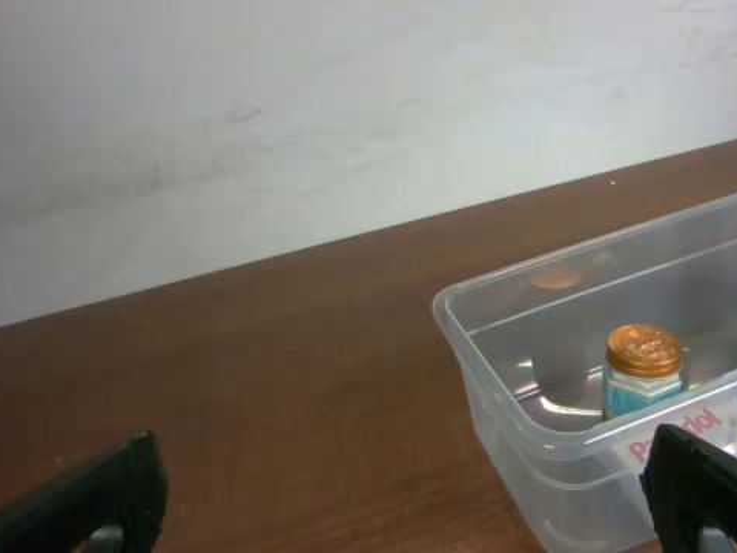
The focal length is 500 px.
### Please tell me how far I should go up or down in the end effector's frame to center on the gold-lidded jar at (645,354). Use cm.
The TCP, moving up or down in the gripper's frame to center on the gold-lidded jar at (645,354), needs to go 9 centimetres down.

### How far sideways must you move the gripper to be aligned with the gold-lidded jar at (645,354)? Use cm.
For the gold-lidded jar at (645,354): 13 centimetres to the right.

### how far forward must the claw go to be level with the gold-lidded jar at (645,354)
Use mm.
That'd be 162 millimetres.

